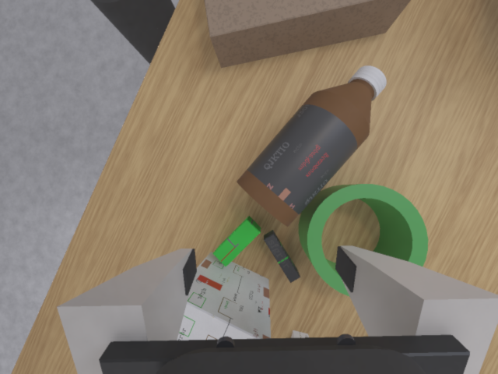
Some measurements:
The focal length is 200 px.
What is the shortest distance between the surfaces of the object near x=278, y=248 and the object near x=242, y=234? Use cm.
Around 0.8 cm
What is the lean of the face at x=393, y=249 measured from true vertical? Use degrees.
Around 0 degrees
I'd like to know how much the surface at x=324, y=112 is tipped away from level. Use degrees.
Around 21 degrees
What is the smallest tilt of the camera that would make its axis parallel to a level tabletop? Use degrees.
Around 85 degrees
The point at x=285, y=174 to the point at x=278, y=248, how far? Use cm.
Around 8.6 cm
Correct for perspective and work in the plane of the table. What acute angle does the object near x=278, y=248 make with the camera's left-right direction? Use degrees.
Around 58 degrees
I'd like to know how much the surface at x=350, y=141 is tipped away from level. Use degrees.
Around 39 degrees
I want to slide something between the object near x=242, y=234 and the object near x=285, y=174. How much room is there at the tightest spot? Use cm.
Around 2.3 cm
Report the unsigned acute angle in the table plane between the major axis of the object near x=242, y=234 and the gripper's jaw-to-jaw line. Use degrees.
Around 44 degrees
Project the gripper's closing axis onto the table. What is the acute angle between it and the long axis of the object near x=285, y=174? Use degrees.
Around 48 degrees
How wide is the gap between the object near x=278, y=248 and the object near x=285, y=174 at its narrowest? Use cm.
Around 1.7 cm
